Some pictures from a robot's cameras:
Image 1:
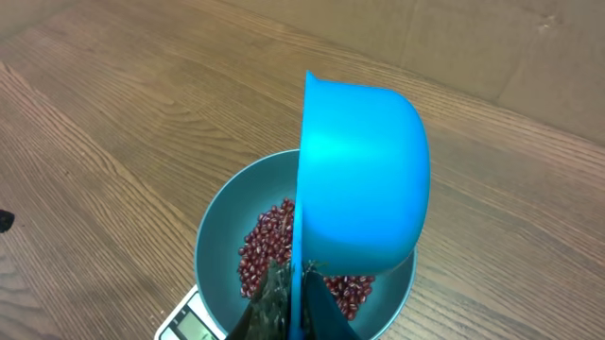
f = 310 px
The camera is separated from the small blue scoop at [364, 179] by 3.7 in.
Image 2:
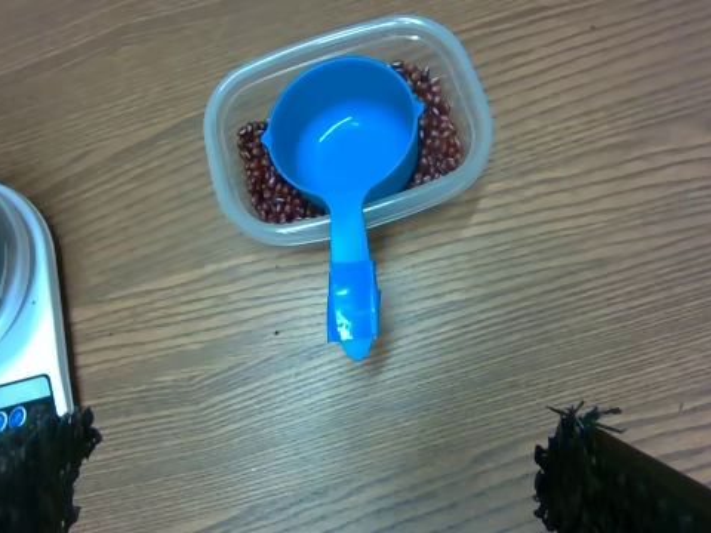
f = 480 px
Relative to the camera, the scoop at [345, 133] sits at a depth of 12.4 in.
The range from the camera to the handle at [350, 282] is 9.7 in.
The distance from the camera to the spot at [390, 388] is 12.3 in.
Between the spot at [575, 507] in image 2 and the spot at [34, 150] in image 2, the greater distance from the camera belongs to the spot at [34, 150] in image 2.
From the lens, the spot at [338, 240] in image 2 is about 10.0 in away.
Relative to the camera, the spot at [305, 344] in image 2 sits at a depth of 12.7 in.
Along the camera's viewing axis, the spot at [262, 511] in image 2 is 11.9 in out.
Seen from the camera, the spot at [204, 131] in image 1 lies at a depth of 17.3 in.
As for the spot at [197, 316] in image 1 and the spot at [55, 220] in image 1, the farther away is the spot at [55, 220] in image 1.
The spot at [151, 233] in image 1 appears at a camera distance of 14.1 in.
